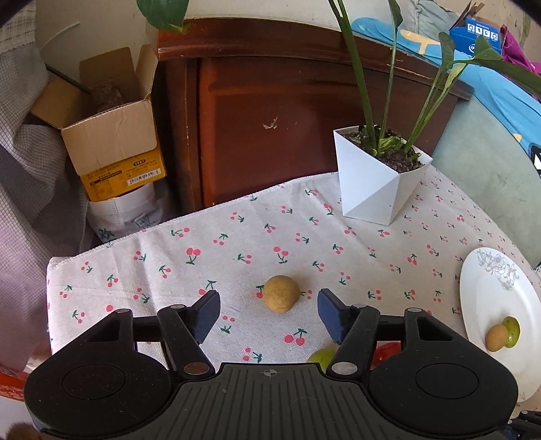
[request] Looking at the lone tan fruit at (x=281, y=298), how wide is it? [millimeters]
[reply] About 28 mm.
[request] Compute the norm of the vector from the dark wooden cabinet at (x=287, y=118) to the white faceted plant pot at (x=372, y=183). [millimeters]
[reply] About 100 mm.
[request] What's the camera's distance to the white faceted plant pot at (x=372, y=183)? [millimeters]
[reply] About 222 mm.
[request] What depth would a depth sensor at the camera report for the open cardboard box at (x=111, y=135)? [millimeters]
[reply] About 251 mm.
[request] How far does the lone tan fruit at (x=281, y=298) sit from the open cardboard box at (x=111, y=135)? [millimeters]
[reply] About 276 mm.
